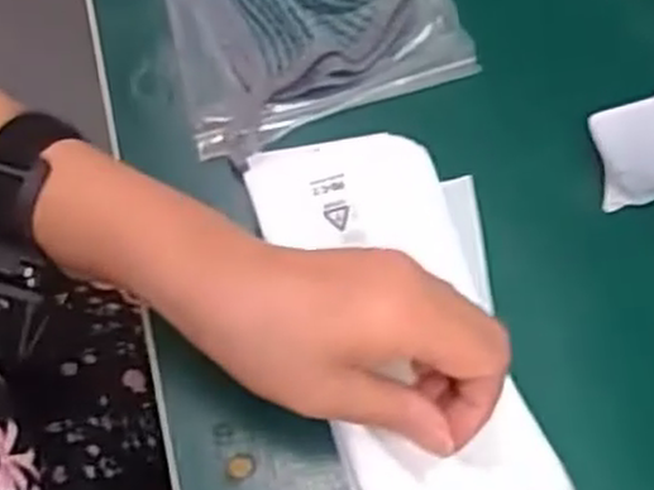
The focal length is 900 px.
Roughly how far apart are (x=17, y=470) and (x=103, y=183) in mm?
119

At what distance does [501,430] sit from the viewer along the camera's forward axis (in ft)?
1.225

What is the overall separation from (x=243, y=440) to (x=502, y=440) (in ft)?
0.369

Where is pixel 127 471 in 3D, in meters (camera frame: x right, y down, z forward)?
(-0.093, 0.106, 0.428)

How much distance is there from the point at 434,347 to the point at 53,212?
15.5 cm

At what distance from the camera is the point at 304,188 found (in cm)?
40.4

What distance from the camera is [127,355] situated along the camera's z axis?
0.452 m

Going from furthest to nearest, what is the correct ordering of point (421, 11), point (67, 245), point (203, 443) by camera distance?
point (421, 11) → point (203, 443) → point (67, 245)

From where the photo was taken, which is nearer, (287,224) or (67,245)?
(67,245)

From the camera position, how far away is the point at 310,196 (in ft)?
1.323

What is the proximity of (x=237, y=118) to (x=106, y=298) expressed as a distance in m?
0.150

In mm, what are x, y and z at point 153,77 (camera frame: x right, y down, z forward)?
(-89, -87, 465)

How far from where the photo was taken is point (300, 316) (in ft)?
1.036

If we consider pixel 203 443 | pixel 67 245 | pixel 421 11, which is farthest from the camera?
pixel 421 11

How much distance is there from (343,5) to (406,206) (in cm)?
12.0

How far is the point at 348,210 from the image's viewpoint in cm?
40.2

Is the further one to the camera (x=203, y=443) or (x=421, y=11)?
(x=421, y=11)

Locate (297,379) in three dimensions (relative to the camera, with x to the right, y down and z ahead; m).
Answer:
(-0.010, 0.047, 0.320)

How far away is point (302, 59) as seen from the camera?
44.7cm

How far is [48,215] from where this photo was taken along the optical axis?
35.1 centimetres

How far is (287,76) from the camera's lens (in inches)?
17.73

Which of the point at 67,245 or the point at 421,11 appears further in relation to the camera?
the point at 421,11
